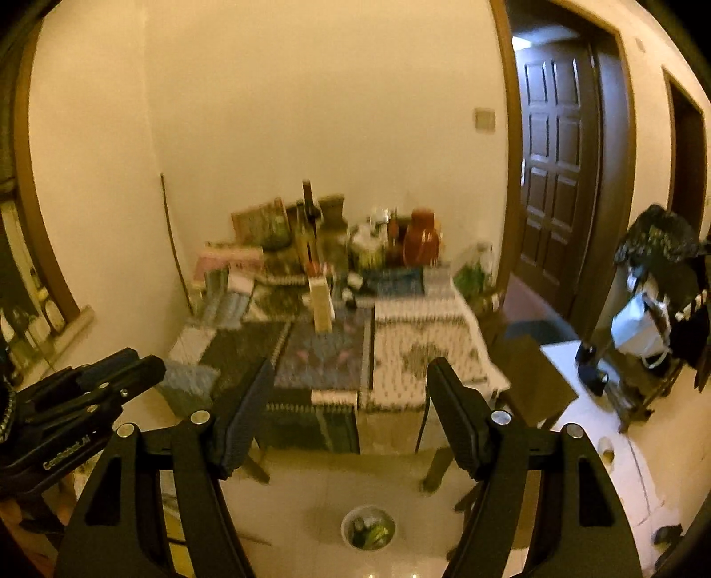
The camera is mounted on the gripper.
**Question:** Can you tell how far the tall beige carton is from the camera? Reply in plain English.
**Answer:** The tall beige carton sits about 63.4 centimetres away.

